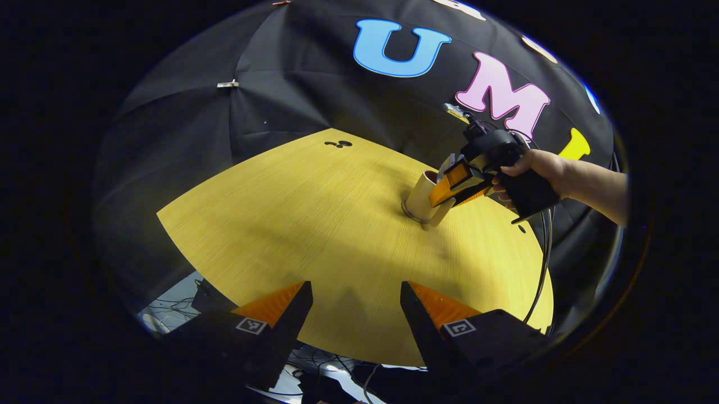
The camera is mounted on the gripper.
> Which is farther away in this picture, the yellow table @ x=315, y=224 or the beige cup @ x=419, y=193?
the beige cup
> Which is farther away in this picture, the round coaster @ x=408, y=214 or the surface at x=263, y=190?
the round coaster @ x=408, y=214
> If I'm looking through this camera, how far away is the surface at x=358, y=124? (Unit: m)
0.666 m
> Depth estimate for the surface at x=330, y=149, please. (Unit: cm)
56.6 cm
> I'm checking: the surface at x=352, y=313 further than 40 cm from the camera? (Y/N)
N
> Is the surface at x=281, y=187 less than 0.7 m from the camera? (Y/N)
Y
